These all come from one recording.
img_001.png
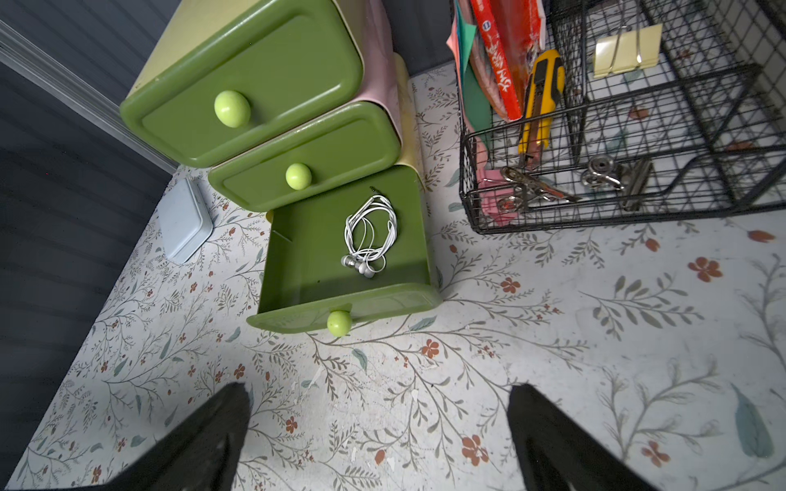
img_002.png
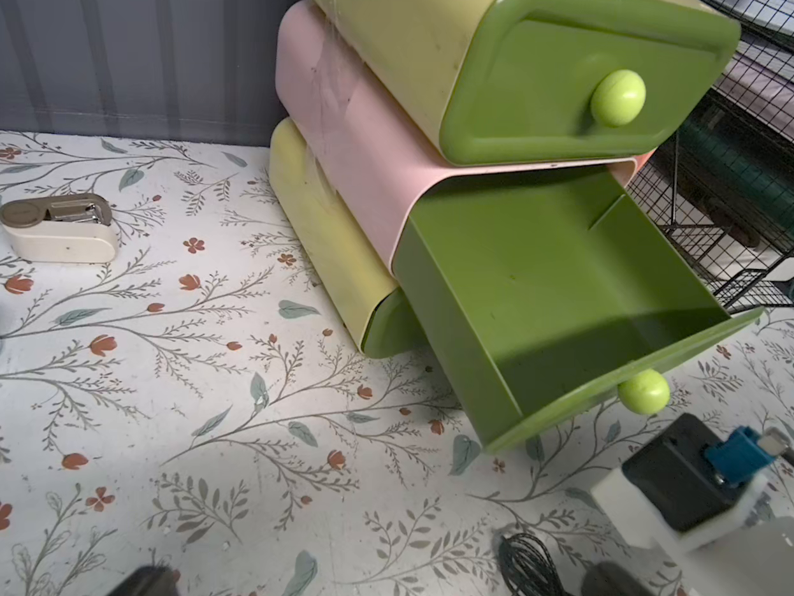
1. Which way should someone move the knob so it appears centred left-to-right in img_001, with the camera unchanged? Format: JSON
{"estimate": "right"}
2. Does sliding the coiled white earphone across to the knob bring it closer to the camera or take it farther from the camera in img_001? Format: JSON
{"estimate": "closer"}
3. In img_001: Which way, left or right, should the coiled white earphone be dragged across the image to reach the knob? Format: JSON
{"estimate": "left"}
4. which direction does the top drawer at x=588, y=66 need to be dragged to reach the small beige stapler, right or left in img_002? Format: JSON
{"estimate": "left"}
